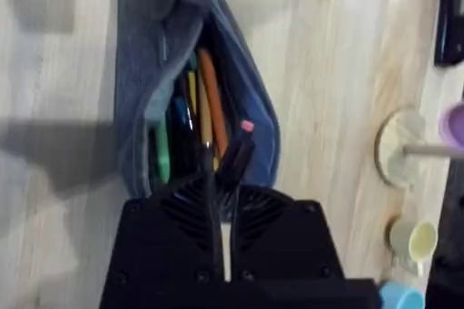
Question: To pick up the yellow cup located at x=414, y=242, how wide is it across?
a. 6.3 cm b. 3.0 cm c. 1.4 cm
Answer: a. 6.3 cm

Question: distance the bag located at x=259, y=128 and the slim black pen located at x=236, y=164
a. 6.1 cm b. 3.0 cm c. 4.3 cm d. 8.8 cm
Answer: d. 8.8 cm

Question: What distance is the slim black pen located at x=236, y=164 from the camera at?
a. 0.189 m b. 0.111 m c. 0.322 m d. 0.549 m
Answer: a. 0.189 m

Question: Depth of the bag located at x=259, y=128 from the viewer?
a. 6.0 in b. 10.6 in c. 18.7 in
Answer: b. 10.6 in

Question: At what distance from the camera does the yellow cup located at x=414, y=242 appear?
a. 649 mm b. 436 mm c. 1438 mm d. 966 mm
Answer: b. 436 mm

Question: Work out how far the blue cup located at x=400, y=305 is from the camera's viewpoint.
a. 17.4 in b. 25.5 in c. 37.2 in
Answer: a. 17.4 in

